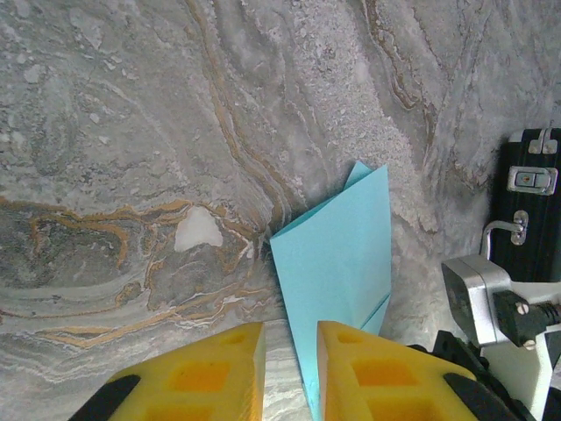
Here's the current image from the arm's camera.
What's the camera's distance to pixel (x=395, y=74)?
0.215m.
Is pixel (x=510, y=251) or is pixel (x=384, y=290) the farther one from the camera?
Pixel (x=510, y=251).
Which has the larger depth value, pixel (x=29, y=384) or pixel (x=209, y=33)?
Pixel (x=209, y=33).
